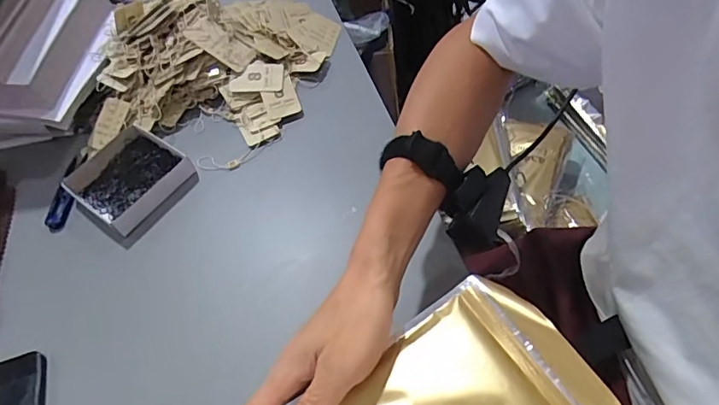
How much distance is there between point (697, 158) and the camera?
29.6 cm

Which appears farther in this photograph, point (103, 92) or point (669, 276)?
point (103, 92)

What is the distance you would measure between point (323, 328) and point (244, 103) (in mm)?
364

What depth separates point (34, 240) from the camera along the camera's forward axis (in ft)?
1.748

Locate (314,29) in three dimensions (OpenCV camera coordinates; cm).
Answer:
(-5.9, -22.7, 64.8)

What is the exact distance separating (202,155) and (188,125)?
0.185 feet

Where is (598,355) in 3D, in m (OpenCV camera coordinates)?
(0.210, 0.135, 0.433)

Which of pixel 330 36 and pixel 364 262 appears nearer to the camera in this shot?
pixel 364 262

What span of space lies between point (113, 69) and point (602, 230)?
0.590 meters

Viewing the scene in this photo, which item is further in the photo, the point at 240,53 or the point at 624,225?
the point at 240,53

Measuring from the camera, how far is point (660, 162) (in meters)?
0.322

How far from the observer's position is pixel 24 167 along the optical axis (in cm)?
59.2

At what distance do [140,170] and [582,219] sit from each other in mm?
984

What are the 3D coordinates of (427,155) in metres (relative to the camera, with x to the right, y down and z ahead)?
(0.051, -0.035, 0.368)

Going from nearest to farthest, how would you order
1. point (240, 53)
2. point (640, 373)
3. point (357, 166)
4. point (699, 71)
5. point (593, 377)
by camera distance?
point (699, 71) → point (593, 377) → point (640, 373) → point (240, 53) → point (357, 166)

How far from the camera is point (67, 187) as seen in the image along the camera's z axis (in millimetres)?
538

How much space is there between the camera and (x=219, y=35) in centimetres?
59.8

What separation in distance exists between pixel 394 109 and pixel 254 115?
0.425 m

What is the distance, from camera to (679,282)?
354 millimetres

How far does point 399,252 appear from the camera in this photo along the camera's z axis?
343 mm

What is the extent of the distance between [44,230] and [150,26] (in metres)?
0.269

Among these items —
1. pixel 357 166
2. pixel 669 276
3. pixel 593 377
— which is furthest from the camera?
pixel 357 166

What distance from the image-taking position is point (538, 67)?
375mm
